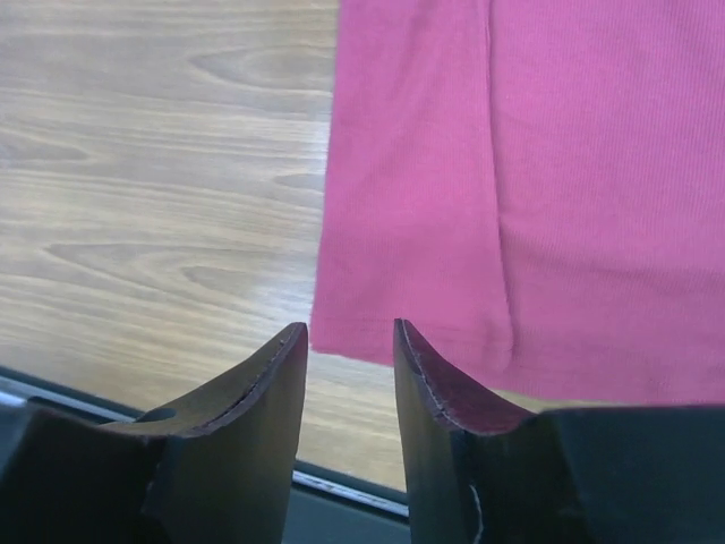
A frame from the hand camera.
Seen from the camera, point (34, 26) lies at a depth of 31.6 centimetres.
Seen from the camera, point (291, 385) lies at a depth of 11.2 centimetres.
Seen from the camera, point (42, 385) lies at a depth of 35.3 centimetres.
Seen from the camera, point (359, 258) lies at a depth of 26.9 centimetres.
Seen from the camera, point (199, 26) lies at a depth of 28.1 centimetres.
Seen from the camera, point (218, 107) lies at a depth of 28.4 centimetres.
